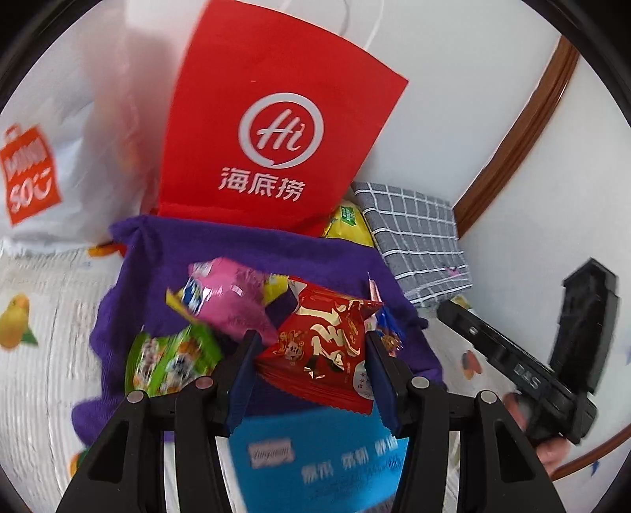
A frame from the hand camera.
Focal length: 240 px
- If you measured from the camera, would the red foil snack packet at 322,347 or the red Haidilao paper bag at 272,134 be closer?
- the red foil snack packet
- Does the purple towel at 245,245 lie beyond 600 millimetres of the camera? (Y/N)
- N
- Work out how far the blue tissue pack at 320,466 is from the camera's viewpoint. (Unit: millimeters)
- ~112 millimetres
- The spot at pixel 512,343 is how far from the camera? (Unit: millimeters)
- ~111 millimetres
